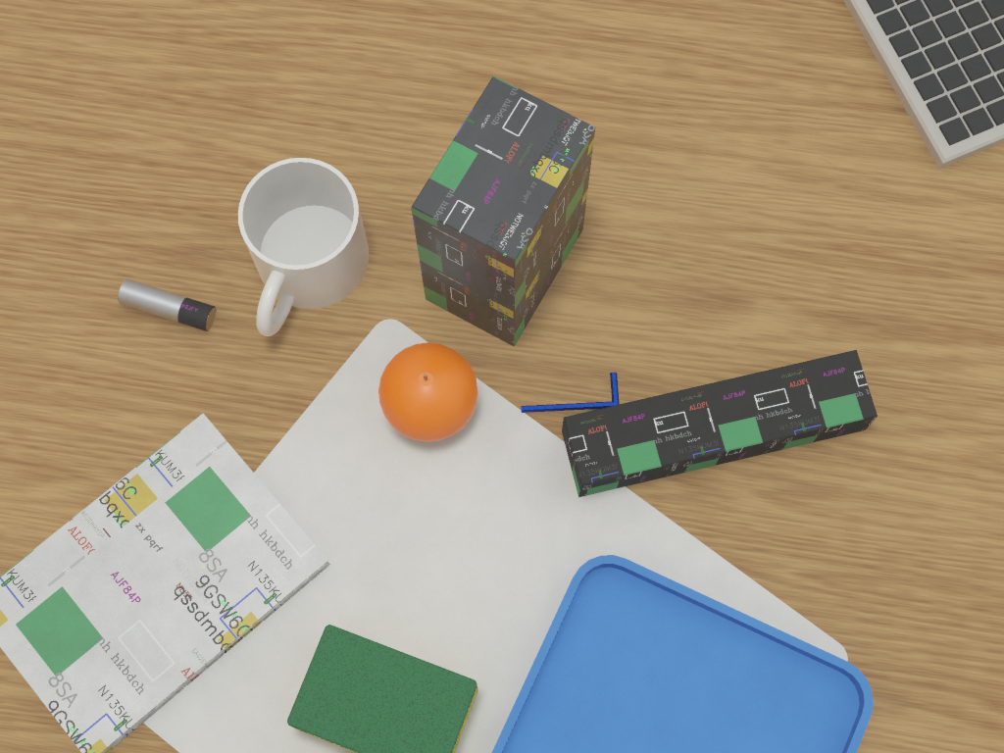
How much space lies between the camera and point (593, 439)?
0.991 m

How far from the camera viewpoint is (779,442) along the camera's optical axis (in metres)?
1.003

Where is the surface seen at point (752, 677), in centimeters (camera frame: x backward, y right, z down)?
(-98.2, 16.1, 19.4)

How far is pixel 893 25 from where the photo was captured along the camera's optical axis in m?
1.102

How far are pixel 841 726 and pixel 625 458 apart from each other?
0.719 feet

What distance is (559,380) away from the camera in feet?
3.424

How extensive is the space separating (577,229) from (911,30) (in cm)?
29.0

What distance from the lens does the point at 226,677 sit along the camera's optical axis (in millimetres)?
987

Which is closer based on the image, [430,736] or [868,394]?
[430,736]

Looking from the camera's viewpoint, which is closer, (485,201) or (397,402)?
(485,201)

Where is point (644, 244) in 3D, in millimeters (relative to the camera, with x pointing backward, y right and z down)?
(-1072, 100, -93)

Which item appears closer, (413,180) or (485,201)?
(485,201)

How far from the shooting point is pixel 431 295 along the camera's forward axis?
1043 mm

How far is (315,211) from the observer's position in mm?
1076

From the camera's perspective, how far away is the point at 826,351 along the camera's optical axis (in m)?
1.049

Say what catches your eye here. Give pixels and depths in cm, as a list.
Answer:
- box (503, 209): 90.2 cm
- battery (167, 305): 104.2 cm

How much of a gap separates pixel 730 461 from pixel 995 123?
0.313 meters

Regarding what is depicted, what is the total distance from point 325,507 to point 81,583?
164 mm
